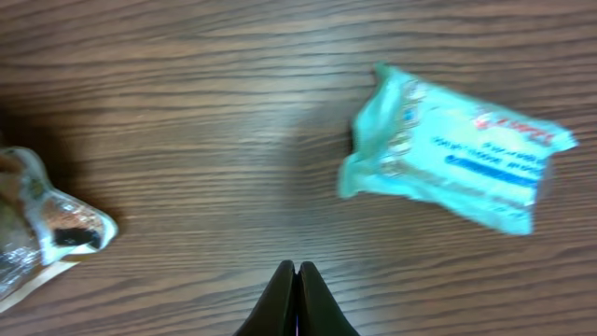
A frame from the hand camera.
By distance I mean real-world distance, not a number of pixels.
Operator: distance the spot at x=206, y=250 and the spot at x=116, y=90
Roughly is fine.
Robot: Approximately 13 cm.
Operator: what depth is the spot at x=206, y=250 at
Roughly is fine.
Robot: The depth is 22 cm.
Operator: Can you measure the spot at x=516, y=124 to the spot at x=166, y=108? Roughly is fine.
Robot: 21 cm or so.
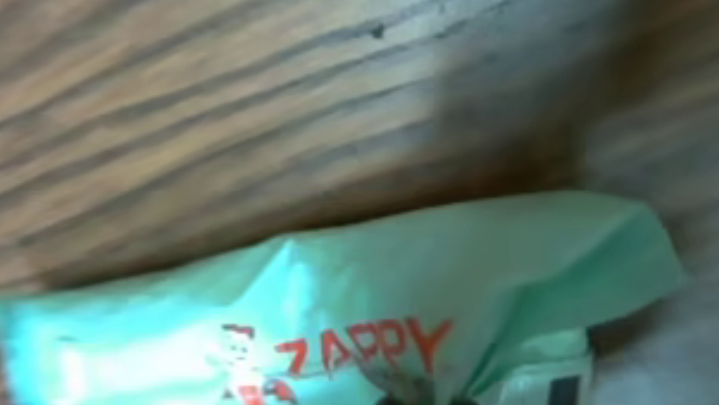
Operator: distance the spot at x=372, y=313 and the spot at x=27, y=349
Roughly is fine.
Robot: Approximately 8 cm.
Operator: what depth is the spot at x=372, y=313 at
Roughly is fine.
Robot: The depth is 12 cm.
Operator: Can you measure the spot at x=615, y=296 to the spot at x=686, y=203? Roughly is fine.
Robot: 2 cm or so.
